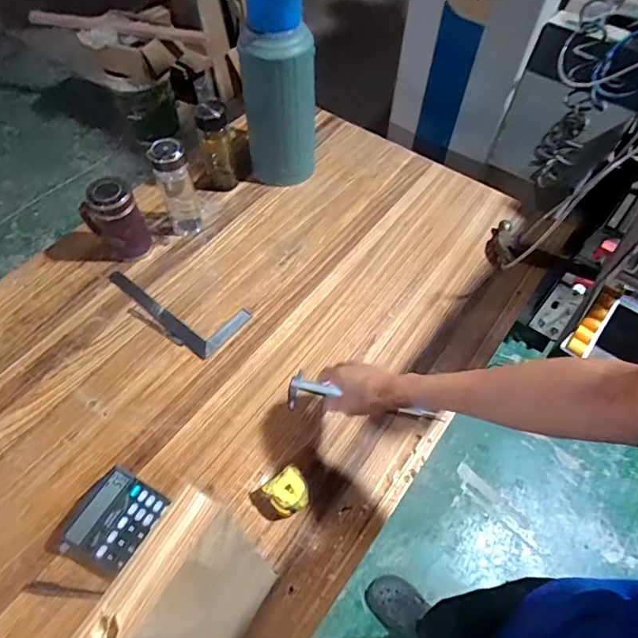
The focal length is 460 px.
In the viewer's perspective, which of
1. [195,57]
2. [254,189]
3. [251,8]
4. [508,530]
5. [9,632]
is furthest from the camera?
[195,57]

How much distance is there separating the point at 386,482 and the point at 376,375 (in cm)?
23.5

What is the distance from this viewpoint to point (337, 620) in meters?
1.28

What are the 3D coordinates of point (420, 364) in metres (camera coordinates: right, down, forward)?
(0.193, 0.086, 0.881)

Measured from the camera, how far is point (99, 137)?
243.2cm

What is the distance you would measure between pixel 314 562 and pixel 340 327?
16.07 inches

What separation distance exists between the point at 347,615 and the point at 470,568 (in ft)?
1.31

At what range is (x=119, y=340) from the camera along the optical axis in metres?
0.87

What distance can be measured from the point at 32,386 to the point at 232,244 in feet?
1.56

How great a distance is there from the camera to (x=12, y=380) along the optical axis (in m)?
0.82

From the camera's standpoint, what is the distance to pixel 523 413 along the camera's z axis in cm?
50.4

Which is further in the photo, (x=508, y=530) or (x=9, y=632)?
(x=508, y=530)

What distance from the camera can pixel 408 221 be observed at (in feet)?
3.64

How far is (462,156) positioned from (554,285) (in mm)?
566

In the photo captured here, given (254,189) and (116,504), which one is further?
(254,189)

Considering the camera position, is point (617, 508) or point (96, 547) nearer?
point (96, 547)

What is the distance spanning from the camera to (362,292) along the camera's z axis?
3.159ft

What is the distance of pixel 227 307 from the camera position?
3.015ft

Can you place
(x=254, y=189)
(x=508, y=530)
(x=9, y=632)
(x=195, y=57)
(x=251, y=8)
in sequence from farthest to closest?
(x=195, y=57) → (x=508, y=530) → (x=254, y=189) → (x=251, y=8) → (x=9, y=632)

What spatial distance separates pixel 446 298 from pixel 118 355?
2.139ft

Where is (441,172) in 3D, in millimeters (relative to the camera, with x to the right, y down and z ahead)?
(313, -374, 1172)

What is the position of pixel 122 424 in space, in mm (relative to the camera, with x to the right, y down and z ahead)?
(-327, 175, 767)

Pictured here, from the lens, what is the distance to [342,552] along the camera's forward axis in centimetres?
68.9
